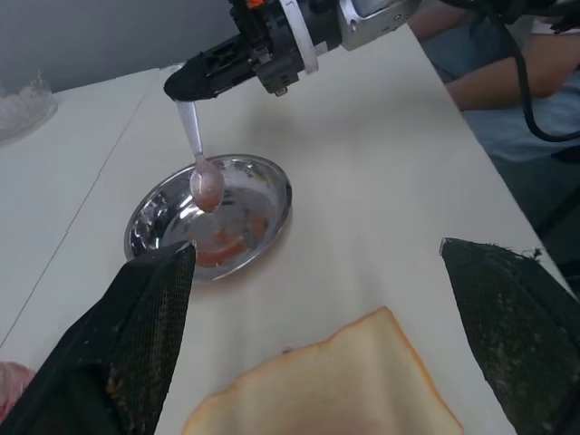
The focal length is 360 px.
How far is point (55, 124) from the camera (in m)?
0.544
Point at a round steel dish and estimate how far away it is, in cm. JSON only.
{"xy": [232, 235], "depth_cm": 28.8}
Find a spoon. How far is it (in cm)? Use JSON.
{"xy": [206, 180], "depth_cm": 28.3}
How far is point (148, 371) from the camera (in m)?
0.067
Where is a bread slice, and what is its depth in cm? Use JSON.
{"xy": [359, 382], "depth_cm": 18.3}
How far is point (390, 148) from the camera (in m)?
0.317
